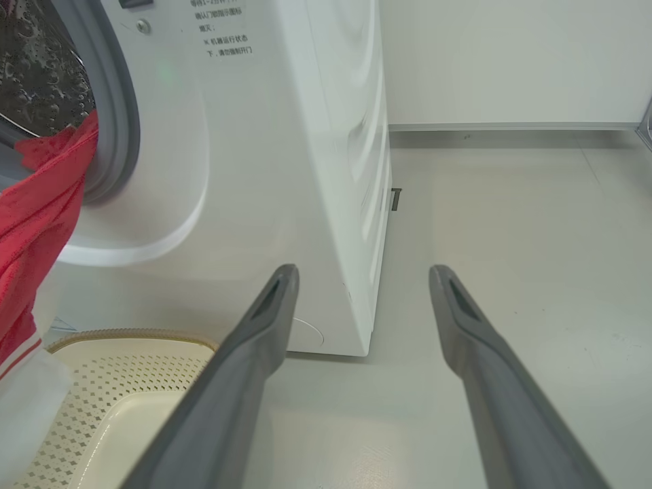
- the spot at pixel (41, 132) observed depth: 41.7 cm.
- dist the spot at pixel (111, 314) to the spot at pixel (327, 423): 33.8 cm.
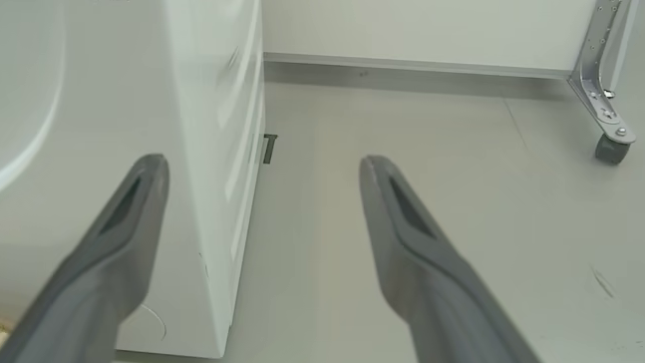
- the spot at pixel (6, 92) observed depth: 30.3 cm.
- dist the spot at pixel (140, 346) to the spot at pixel (190, 129): 28.2 cm.
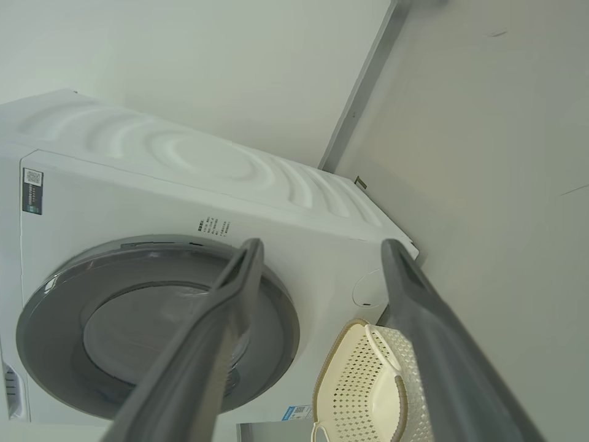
- the spot at pixel (2, 394) observed depth: 54.5 cm.
- dist the spot at pixel (129, 91) to the spot at pixel (100, 184): 56.4 cm.
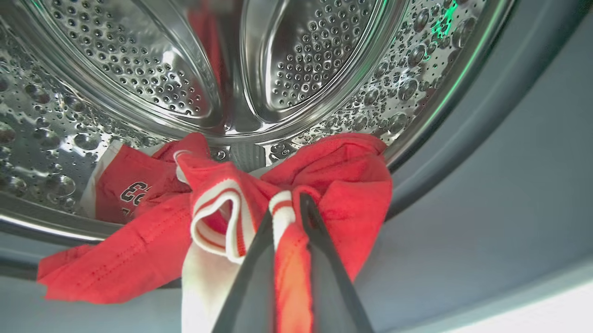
- the spot at pixel (101, 197) observed depth: 23.5 cm.
- dist the spot at pixel (153, 170) to the spot at pixel (108, 209): 5.8 cm.
